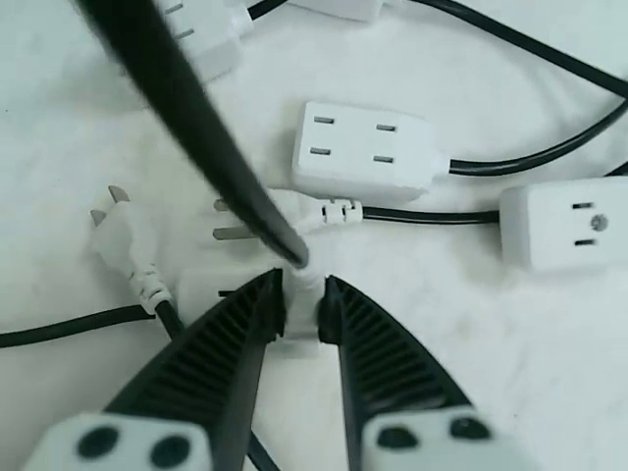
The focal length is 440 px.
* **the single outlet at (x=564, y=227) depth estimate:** 0.15 m
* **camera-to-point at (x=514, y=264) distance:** 0.16 m
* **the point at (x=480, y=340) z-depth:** 0.16 m
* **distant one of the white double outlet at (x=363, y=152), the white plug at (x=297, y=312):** The white double outlet
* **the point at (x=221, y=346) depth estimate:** 0.10 m
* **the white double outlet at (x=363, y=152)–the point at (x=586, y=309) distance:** 0.10 m
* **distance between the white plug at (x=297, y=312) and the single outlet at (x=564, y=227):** 0.10 m
